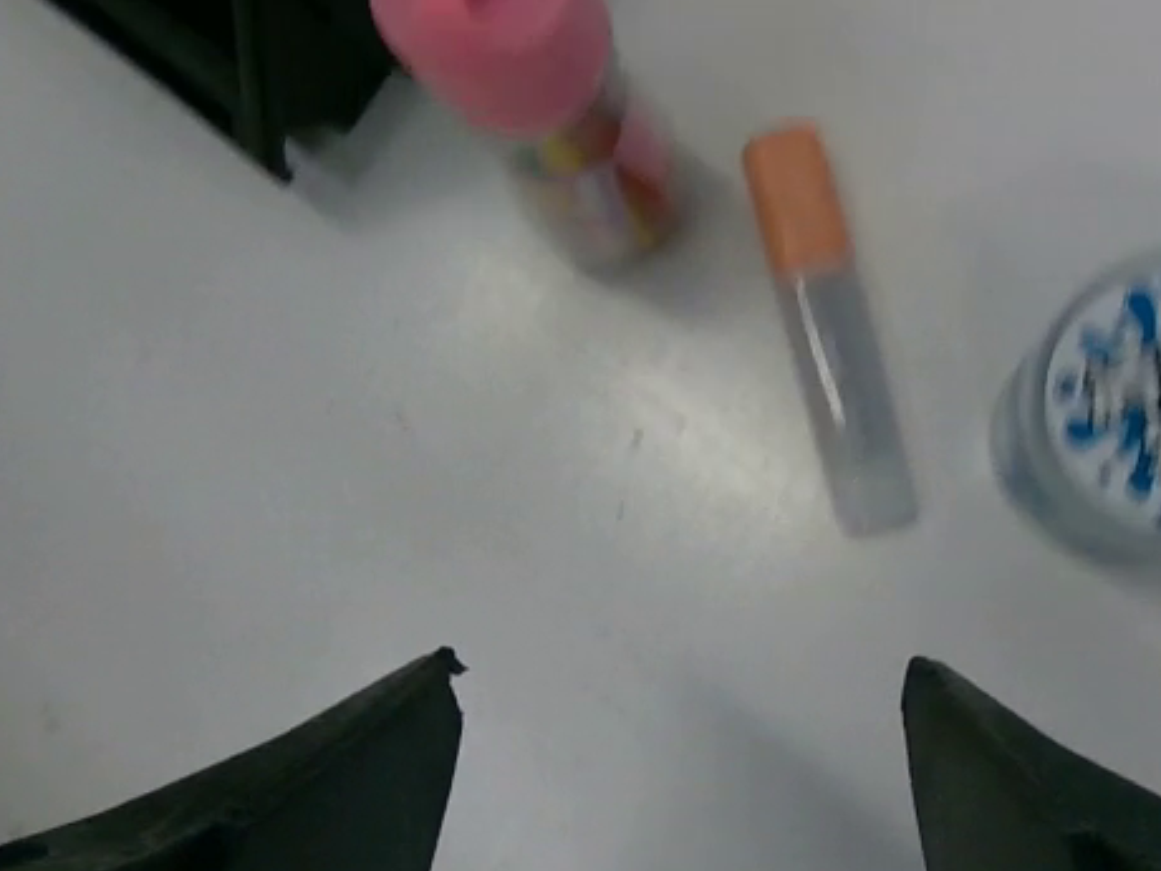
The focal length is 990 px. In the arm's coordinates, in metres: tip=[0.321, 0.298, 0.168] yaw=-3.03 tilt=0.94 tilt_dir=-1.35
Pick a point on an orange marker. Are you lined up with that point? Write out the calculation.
Orange marker: at (791, 188)
Spot straight below the gripper: (775, 646)
Offset right in the image ≈ 0.007 m
Offset up in the image ≈ 0.130 m
Image right, in the arm's axes = (cos(yaw), sin(yaw)) = (cos(-3.03), sin(-3.03)) = (-0.994, -0.111)
Image up, in the arm's axes = (-sin(yaw), cos(yaw)) = (0.111, -0.994)
Move = offset right * image right + offset up * image up = 0.007 * (-0.994, -0.111) + 0.130 * (0.111, -0.994) = (0.007, -0.130) m
Target = tip + move = (0.321, 0.298) + (0.007, -0.130) = (0.328, 0.168) m
Length of the move = sqrt(0.007^2 + (-0.130)^2) = 0.130 m
Lined up (within 0.02 m)? 0.130 >= 0.02, so no
